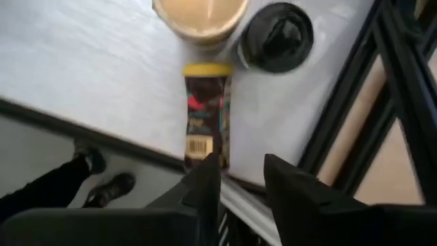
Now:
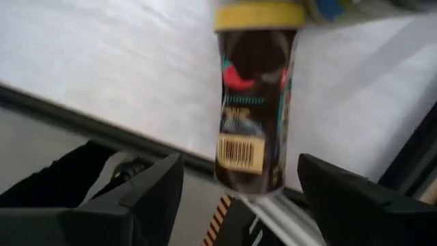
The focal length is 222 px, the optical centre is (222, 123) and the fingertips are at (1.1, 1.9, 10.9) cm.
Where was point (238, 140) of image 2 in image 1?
[197, 139]
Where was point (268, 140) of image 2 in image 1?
[214, 138]
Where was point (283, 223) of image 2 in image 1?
[244, 208]
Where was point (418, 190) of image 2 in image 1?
[318, 166]
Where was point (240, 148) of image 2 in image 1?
[199, 143]
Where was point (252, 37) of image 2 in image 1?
[202, 80]
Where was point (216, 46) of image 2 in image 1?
[183, 83]
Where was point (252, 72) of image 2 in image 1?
[203, 99]
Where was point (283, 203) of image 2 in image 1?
[239, 191]
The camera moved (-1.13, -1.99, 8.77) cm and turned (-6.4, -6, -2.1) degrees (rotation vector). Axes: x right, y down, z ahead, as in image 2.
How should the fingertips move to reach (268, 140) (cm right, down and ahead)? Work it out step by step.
Match in image 1: (214, 138)
Lens distortion: small
Corrected for the turn = (214, 138) rotated by (6.4, 6, 2.1) degrees = (237, 113)
Parallax in x = 237 - 268 = -31 px
Pixels from centre = 237 - 222 = 15 px
Depth = (focal length * move right - pixels from centre * move ahead) / parallax = (222 * (-1.13) - 15 * 8.77) / (-31) = (-250.86 - 131.55) / (-31) = -382.41 / (-31) = 12.3 cm
Right of the camera = (x - centre x) * depth / focal length = (268 - 222) * 12.3 / 222 = 2.5 cm
Down from the camera = (y - centre y) * depth / focal length = (140 - 123) * 12.3 / 222 = 0.9 cm
From the fingertips = (right, down, depth) - fingertips = (2.5, 0.9, 12.3) - (1.1, 1.9, 10.9) = (1.4, -1.0, 1.4) cm
Would closing now pinch that exact spot? no
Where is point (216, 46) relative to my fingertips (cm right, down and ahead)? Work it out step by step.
Match in image 1: (183, 83)
Lens distortion: small
Corrected for the turn = (183, 83) rotated by (6.4, 6, 2.1) degrees = (208, 56)
Parallax in y = 56 - 46 = 10 px
Pixels from centre = 56 - 123 = -67 px
Depth = (focal length * move down - pixels from centre * move ahead) / parallax = (222 * (-1.99) - (-67) * 8.77) / 10 = (-441.78 - (-587.59)) / 10 = 145.81 / 10 = 14.6 cm
Right of the camera = (x - centre x) * depth / focal length = (216 - 222) * 14.6 / 222 = -0.4 cm
Down from the camera = (y - centre y) * depth / focal length = (46 - 123) * 14.6 / 222 = -5.1 cm
From the fingertips = (right, down, depth) - fingertips = (-0.4, -5.1, 14.6) - (1.1, 1.9, 10.9) = (-1.5, -7.0, 3.7) cm
Would closing now pinch that exact spot? no
